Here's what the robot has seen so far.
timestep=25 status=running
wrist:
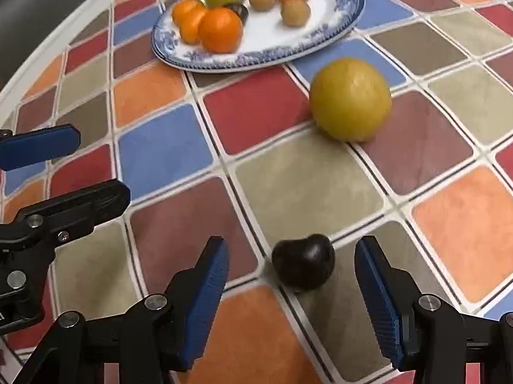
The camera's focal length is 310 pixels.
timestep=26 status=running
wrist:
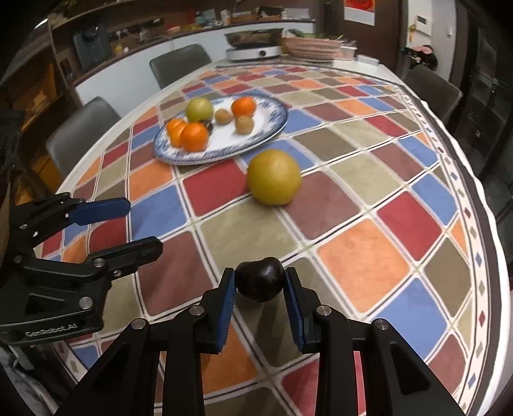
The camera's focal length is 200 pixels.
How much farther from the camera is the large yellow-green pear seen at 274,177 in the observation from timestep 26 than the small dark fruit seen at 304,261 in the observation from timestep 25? 2.2 centimetres
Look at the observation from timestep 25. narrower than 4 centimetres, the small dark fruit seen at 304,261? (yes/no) yes
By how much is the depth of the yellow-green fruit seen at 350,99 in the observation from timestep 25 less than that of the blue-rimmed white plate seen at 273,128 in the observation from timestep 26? 7.9 centimetres
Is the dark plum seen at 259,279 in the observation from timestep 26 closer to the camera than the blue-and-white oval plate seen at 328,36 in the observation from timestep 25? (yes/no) yes
